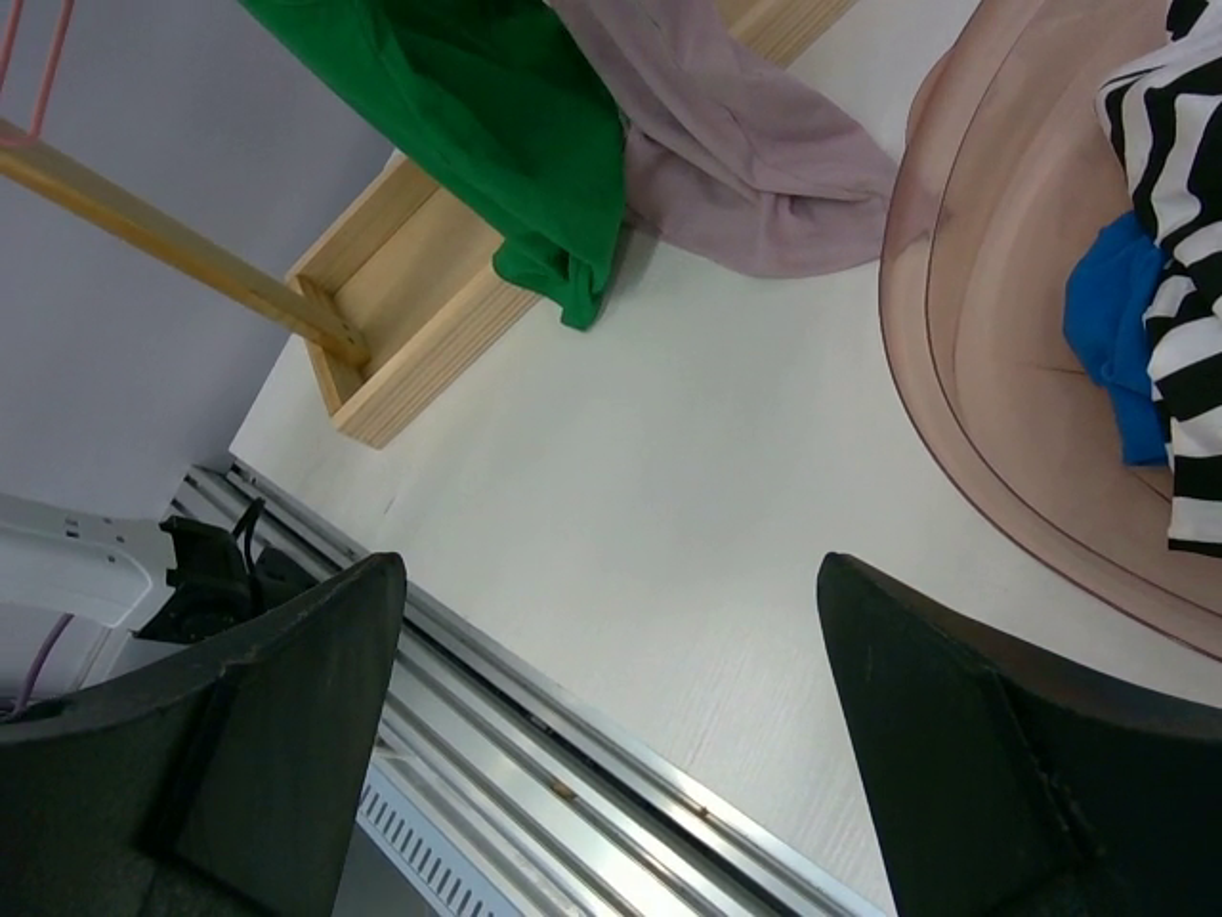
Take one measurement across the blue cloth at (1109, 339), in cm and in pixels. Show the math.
True size ≈ 3.9 cm
Edge pixels: (1066, 339), (1146, 339)
Size in the image = 1146 - 1066 = 80 px
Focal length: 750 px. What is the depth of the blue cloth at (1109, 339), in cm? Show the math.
Depth = focal length * true size / size in the image = 750 * 3.9 / 80 = 36.6 cm
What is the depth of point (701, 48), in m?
0.425
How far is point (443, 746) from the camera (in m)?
0.537
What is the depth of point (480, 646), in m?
0.555
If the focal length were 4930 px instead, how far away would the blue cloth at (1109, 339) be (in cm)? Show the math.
Depth = focal length * true size / size in the image = 4930 * 3.9 / 80 = 240.3 cm
